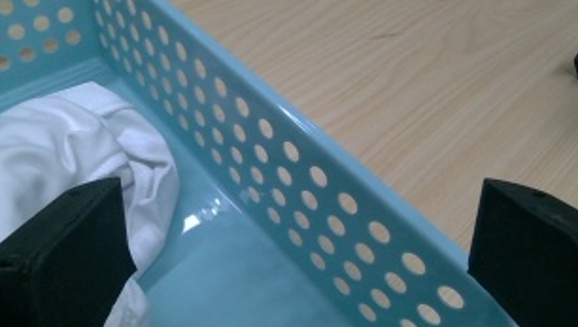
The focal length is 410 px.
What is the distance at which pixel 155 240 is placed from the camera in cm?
18.6

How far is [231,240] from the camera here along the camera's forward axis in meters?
0.209

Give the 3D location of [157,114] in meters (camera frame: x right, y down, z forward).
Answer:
(-0.081, -0.030, 0.249)

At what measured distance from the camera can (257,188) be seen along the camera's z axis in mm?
196

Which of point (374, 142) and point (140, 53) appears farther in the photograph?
point (374, 142)

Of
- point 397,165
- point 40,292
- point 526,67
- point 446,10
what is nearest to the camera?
point 40,292

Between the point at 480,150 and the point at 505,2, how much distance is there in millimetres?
202

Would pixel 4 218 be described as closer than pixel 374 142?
Yes

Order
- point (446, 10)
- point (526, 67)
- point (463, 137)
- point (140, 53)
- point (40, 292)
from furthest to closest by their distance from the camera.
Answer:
point (446, 10) → point (526, 67) → point (463, 137) → point (140, 53) → point (40, 292)

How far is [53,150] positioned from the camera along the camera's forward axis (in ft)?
0.505

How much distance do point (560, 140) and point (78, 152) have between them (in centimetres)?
30.2

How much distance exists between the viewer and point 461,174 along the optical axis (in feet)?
0.856

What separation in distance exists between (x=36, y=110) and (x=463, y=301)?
183mm

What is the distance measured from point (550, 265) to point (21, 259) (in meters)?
0.088

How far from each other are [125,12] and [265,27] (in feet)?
0.436

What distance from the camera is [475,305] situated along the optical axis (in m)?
0.128

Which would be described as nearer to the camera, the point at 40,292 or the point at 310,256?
the point at 40,292

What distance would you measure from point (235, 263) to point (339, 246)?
6.0 cm

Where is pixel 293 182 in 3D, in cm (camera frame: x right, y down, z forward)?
(0.2, 0.8, 17.1)

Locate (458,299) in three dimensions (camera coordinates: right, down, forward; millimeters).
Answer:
(55, 45, 136)

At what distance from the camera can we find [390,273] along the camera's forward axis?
151 millimetres

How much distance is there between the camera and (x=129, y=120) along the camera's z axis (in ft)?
0.684

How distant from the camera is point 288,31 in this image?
12.98 inches
